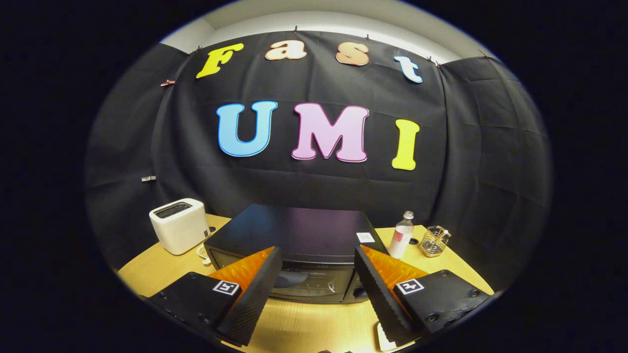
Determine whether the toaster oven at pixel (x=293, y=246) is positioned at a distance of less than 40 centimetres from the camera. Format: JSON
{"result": true}

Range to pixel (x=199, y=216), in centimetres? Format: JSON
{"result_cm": 43.7}

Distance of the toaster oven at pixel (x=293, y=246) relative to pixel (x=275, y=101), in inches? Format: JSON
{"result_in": 28.9}

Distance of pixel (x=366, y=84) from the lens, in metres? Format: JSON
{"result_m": 0.701}

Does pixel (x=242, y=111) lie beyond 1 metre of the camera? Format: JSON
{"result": false}

